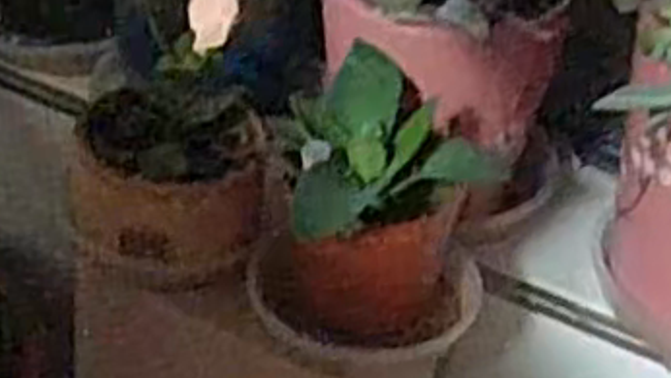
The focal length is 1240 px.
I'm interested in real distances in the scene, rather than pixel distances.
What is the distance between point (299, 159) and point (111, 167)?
0.10 m

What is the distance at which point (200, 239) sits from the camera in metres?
0.68

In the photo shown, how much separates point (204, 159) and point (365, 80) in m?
0.10

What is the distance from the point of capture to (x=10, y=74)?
2.924 ft

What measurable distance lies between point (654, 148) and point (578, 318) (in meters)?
0.13

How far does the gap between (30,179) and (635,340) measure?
45.7 cm

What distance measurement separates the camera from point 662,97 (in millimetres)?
528

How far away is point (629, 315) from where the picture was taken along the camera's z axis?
0.72m

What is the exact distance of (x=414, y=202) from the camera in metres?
0.66

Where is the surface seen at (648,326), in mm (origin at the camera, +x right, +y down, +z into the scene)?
(182, 80, 716)

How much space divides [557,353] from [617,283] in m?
0.06

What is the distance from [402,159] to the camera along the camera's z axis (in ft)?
2.14

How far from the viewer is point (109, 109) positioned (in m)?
0.68

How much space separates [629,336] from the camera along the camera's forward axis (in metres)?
0.72

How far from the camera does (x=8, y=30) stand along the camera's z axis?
88.0 centimetres

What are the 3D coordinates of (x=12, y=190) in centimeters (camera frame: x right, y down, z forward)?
(-23.7, 0.2, 92.1)

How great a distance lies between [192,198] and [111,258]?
0.186 feet

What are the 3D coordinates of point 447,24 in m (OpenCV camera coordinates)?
(0.060, -0.089, 0.668)
